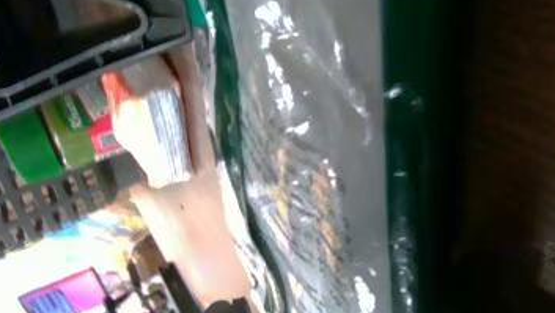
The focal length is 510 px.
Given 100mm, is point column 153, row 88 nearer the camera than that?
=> no
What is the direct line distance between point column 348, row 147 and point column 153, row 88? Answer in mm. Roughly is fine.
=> 163mm
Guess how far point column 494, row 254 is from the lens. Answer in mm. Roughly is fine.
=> 78mm
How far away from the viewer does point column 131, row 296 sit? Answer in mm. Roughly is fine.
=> 2602mm
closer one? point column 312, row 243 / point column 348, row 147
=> point column 348, row 147
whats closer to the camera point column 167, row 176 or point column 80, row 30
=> point column 80, row 30
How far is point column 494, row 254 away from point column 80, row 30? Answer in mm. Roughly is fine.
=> 148mm
